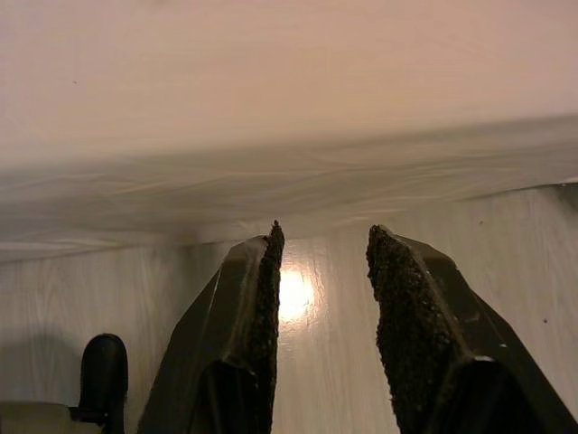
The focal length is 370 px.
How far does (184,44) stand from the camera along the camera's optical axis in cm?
25.3

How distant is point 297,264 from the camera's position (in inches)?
27.17

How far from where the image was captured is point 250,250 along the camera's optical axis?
0.274 ft

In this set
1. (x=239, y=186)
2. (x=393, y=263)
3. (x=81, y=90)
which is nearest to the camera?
(x=393, y=263)

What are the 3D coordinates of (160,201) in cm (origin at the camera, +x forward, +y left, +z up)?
(31.6, 11.2, 1.0)

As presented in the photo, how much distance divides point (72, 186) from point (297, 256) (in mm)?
469

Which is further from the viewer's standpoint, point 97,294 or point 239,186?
point 97,294

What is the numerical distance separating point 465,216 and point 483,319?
737mm

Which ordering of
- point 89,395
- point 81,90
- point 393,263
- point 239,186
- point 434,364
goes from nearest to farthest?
point 434,364 → point 393,263 → point 81,90 → point 239,186 → point 89,395

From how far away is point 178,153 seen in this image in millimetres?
258

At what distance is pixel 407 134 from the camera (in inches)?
10.95

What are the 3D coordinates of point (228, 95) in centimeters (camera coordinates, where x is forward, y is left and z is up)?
(25.6, 4.3, 8.2)

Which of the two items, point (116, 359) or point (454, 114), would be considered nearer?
point (454, 114)

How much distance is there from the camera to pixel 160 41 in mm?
250

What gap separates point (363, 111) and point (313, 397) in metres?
0.550

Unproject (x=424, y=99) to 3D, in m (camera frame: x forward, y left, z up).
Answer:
(0.273, -0.100, 0.085)

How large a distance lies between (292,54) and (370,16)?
67mm

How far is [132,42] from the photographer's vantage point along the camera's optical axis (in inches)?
9.72

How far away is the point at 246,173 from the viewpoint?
0.958 ft

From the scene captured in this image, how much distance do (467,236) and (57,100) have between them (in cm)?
70.6

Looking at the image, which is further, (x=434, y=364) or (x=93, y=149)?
(x=93, y=149)

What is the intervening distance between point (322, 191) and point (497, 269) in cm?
53.5

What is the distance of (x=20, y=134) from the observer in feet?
0.773
